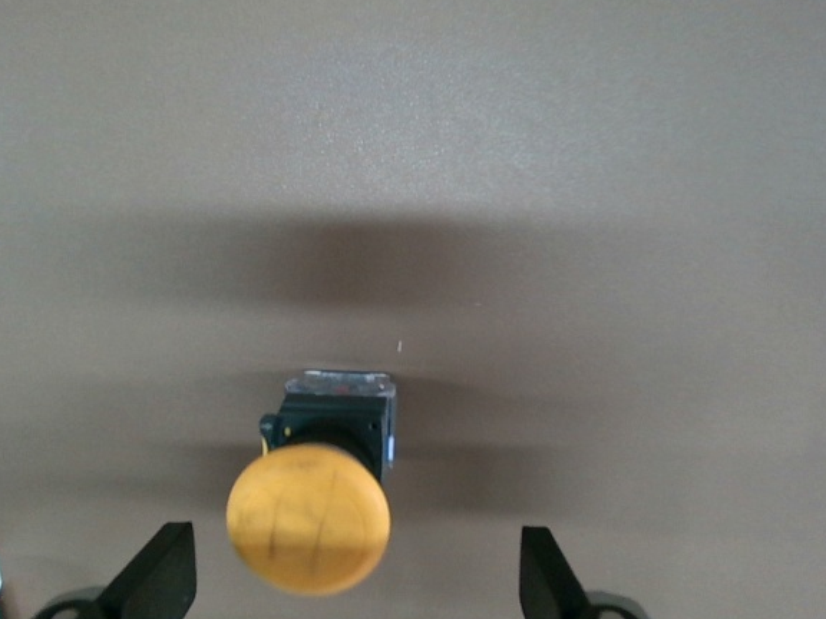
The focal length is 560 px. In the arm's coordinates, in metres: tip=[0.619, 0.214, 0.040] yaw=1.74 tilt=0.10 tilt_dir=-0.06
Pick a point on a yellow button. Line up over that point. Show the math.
Yellow button: at (310, 520)
Where the gripper would land: (371, 475)
Offset right in the picture: about -0.009 m
Offset up in the picture: about 0.027 m (measured in the arm's xy plane; from this camera angle, the point appears below the landing spot)
Picture right, in the arm's axes = (cos(yaw), sin(yaw)) = (cos(1.74), sin(1.74)) = (-0.168, 0.986)
Picture up, in the arm's axes = (-sin(yaw), cos(yaw)) = (-0.986, -0.168)
Move = offset right * picture right + offset up * picture up = -0.009 * (-0.168, 0.986) + 0.027 * (-0.986, -0.168) = (-0.025, -0.013) m
Target = tip + move = (0.619, 0.214) + (-0.025, -0.013) = (0.594, 0.201) m
Length of the move = sqrt((-0.025)^2 + (-0.013)^2) = 0.028 m
Lined up already (within 0.02 m)? 0.028 >= 0.02, so no
